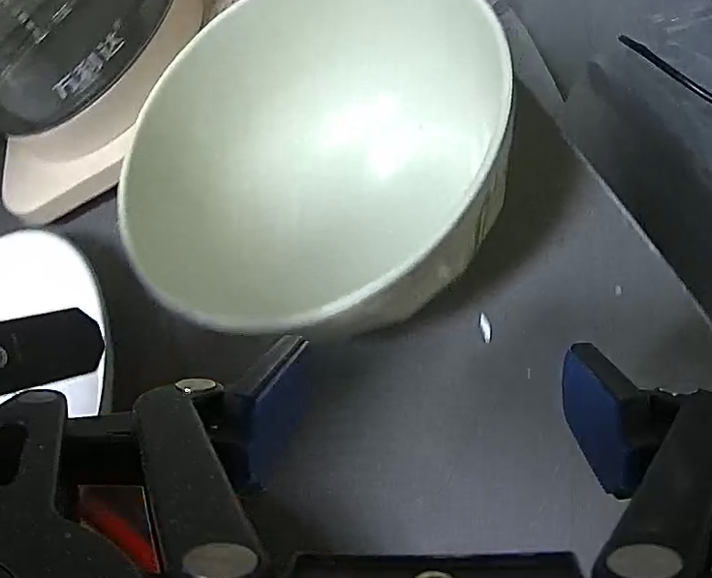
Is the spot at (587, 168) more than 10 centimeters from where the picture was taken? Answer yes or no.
yes

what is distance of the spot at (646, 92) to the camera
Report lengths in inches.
21.2 inches

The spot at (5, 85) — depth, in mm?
310 millimeters

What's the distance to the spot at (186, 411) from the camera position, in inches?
3.6 inches

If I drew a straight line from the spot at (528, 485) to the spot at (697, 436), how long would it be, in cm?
16.5 centimeters

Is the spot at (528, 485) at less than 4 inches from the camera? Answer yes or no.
no

